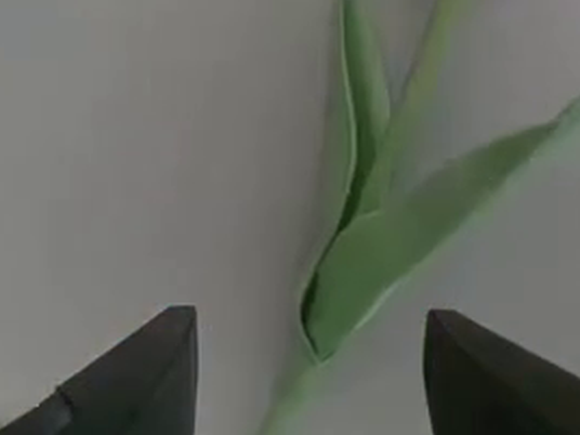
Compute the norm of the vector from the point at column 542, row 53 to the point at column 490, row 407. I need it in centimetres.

8.9

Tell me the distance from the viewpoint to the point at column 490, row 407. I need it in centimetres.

8.4

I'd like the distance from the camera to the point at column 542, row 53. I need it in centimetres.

14.7

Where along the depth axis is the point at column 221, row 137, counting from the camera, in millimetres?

156

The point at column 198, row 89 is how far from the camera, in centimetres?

15.3

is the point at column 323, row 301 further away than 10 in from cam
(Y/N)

N

